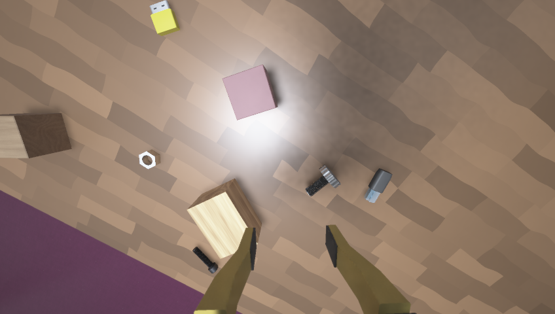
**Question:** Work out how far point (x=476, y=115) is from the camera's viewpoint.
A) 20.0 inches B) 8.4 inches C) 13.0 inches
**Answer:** B

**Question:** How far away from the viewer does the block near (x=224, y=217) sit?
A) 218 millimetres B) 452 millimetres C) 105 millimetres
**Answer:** A

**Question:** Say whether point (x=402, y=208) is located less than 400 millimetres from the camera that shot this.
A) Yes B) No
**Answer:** A

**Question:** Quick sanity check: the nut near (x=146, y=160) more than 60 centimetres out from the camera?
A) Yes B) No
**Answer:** B

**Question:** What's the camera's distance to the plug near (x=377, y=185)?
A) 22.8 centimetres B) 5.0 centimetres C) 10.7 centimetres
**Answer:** A

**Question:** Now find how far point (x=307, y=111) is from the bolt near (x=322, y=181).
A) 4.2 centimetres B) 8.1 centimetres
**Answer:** B

